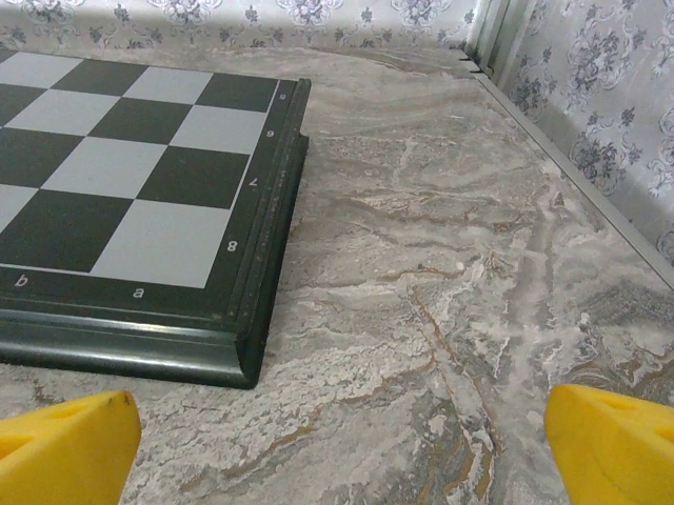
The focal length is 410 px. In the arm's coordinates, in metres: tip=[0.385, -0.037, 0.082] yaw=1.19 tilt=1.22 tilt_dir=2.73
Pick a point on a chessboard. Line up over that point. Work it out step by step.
Chessboard: at (151, 178)
Where the gripper would land: (329, 490)
Error right in the picture ~ -0.081 m
Error up in the picture ~ 0.109 m
Picture right, in the arm's axes = (cos(yaw), sin(yaw)) = (cos(1.19), sin(1.19)) = (0.372, 0.928)
Picture up, in the arm's axes = (-sin(yaw), cos(yaw)) = (-0.928, 0.372)
Move = error right * picture right + error up * picture up = -0.081 * (0.372, 0.928) + 0.109 * (-0.928, 0.372) = (-0.131, -0.035) m
New position = tip + move = (0.385, -0.037) + (-0.131, -0.035) = (0.254, -0.072) m
Distance to move = sqrt((-0.131)**2 + (-0.035)**2) = 0.136 m
Lined up already (within 0.02 m)? 0.136 >= 0.02, so no
